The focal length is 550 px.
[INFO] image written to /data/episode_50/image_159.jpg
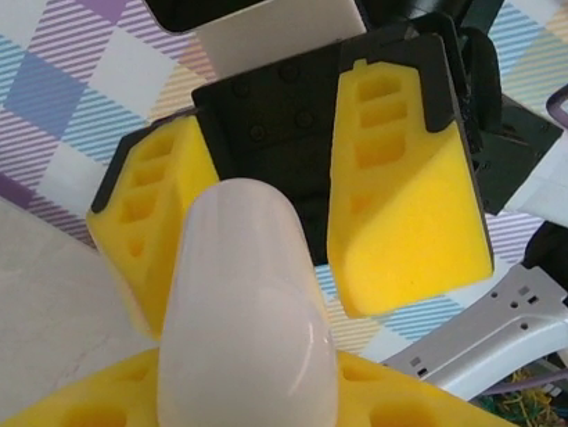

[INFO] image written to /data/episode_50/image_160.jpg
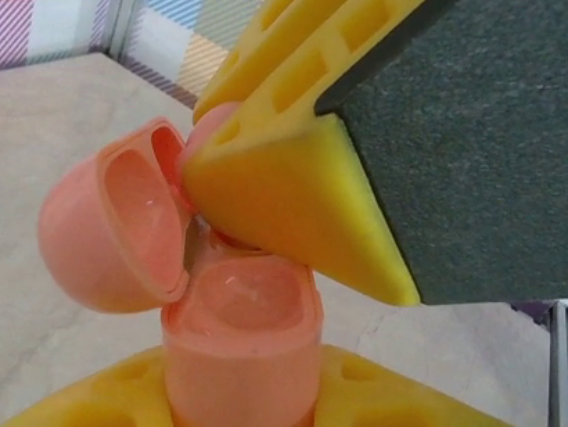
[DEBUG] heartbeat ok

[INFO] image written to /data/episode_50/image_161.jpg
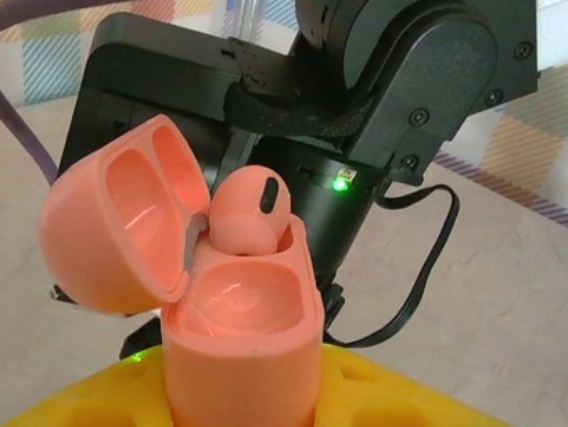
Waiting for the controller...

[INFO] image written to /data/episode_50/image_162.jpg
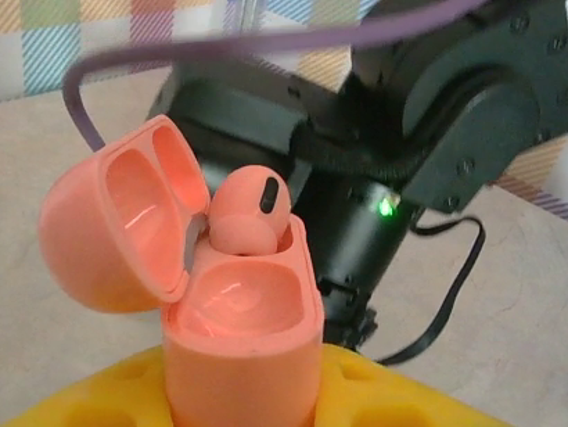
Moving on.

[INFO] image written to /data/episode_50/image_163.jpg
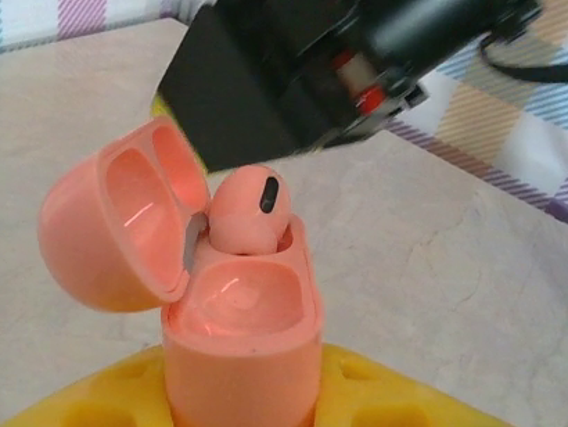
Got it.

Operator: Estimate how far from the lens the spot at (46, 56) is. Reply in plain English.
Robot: From the lens, the spot at (46, 56) is about 654 millimeters away.
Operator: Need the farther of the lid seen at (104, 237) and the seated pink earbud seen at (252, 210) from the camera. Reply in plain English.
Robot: Looking at the lid seen at (104, 237) and the seated pink earbud seen at (252, 210), the one further back is the seated pink earbud.
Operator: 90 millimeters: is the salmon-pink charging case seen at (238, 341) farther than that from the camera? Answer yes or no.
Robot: No
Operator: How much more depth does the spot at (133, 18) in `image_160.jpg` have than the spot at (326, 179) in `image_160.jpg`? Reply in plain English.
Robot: Measured from the camera, the spot at (133, 18) in `image_160.jpg` sits behind the spot at (326, 179) in `image_160.jpg` by 744 millimeters.
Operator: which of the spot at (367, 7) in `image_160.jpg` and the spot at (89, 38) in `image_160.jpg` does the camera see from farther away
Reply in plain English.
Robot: In terms of distance to the camera, between the spot at (367, 7) in `image_160.jpg` and the spot at (89, 38) in `image_160.jpg` the larger belongs to the spot at (89, 38) in `image_160.jpg`.
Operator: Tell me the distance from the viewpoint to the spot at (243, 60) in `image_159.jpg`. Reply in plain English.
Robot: The depth of the spot at (243, 60) in `image_159.jpg` is 172 millimeters.
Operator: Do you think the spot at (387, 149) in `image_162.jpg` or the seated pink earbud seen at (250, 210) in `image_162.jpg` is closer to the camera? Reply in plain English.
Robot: Measured from the camera, the closer of the spot at (387, 149) in `image_162.jpg` and the seated pink earbud seen at (250, 210) in `image_162.jpg` is the seated pink earbud seen at (250, 210) in `image_162.jpg`.
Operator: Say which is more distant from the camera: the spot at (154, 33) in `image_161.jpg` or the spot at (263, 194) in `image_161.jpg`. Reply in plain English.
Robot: Of the spot at (154, 33) in `image_161.jpg` and the spot at (263, 194) in `image_161.jpg`, the one sitting further away is the spot at (154, 33) in `image_161.jpg`.
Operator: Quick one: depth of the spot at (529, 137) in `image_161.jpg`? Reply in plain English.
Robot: The spot at (529, 137) in `image_161.jpg` sits 773 millimeters from the camera.
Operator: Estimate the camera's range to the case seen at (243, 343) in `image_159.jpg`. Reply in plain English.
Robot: The case seen at (243, 343) in `image_159.jpg` appears at a camera distance of 59 millimeters.
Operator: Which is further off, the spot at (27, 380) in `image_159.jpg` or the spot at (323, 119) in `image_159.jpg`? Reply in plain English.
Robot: Between the spot at (27, 380) in `image_159.jpg` and the spot at (323, 119) in `image_159.jpg`, the more distant from the lens is the spot at (27, 380) in `image_159.jpg`.
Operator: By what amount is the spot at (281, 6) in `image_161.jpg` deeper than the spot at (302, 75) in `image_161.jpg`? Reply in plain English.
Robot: The depth of the spot at (281, 6) in `image_161.jpg` exceeds that of the spot at (302, 75) in `image_161.jpg` by 731 millimeters.
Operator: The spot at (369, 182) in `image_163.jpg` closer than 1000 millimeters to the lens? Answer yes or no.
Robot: Yes
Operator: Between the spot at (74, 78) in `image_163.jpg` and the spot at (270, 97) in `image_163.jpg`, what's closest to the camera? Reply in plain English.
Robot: When the spot at (74, 78) in `image_163.jpg` and the spot at (270, 97) in `image_163.jpg` are compared by distance to the camera, the closer is the spot at (270, 97) in `image_163.jpg`.
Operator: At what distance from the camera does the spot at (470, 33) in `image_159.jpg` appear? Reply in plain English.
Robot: From where the picture was taken, the spot at (470, 33) in `image_159.jpg` is about 240 millimeters away.
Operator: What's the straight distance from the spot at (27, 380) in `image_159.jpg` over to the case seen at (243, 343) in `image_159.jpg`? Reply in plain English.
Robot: Straight-line distance, the spot at (27, 380) in `image_159.jpg` to the case seen at (243, 343) in `image_159.jpg`: 499 millimeters.
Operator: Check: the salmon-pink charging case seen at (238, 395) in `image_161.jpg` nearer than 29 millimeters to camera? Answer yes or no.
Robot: No
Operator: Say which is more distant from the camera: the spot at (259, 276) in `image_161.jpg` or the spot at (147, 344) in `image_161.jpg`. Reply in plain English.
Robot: Comparing the spot at (147, 344) in `image_161.jpg` and the spot at (259, 276) in `image_161.jpg`, the more distant object is the spot at (147, 344) in `image_161.jpg`.
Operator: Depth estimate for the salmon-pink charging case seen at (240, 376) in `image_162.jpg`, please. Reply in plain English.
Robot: The salmon-pink charging case seen at (240, 376) in `image_162.jpg` is at a depth of 64 millimeters.
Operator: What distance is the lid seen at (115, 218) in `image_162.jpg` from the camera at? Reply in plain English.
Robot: The camera is separated from the lid seen at (115, 218) in `image_162.jpg` by 62 millimeters.
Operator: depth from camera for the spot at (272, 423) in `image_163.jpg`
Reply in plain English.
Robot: The distance from the camera to the spot at (272, 423) in `image_163.jpg` is 67 millimeters.
